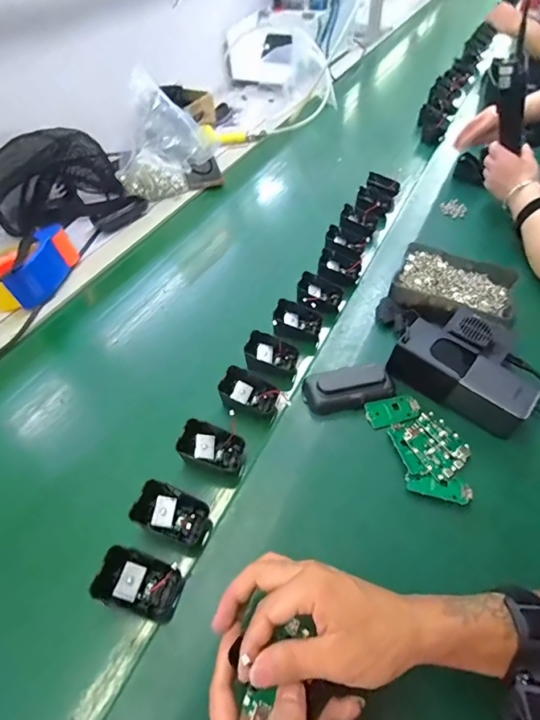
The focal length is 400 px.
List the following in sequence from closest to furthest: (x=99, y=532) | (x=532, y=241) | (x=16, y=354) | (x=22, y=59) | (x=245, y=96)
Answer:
(x=16, y=354), (x=532, y=241), (x=99, y=532), (x=22, y=59), (x=245, y=96)

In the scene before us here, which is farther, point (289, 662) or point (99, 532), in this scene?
point (99, 532)

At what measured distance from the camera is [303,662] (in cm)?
26.5

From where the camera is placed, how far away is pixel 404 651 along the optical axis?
0.27 metres

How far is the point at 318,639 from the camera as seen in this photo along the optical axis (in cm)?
26.9

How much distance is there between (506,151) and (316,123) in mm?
582

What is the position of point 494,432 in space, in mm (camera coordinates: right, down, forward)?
(260, 84, 469)

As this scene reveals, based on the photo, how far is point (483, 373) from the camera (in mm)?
460

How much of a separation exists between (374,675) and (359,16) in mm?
1920

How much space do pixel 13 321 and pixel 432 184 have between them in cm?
79.2

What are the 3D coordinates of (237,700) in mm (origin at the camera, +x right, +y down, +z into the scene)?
(-22, 229, 272)

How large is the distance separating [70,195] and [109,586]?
2.543ft

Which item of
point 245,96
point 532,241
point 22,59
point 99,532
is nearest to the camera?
point 532,241

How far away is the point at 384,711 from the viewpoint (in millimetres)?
317

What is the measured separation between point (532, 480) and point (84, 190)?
917 millimetres

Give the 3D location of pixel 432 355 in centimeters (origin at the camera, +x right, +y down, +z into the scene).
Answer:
(18.6, -0.6, 46.4)

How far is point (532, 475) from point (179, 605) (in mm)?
385

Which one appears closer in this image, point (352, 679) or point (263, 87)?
point (352, 679)

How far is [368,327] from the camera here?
1.902 ft

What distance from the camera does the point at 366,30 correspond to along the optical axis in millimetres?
1514

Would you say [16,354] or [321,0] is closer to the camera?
[16,354]

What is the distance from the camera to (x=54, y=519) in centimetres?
72.7

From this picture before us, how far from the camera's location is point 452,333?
1.610ft
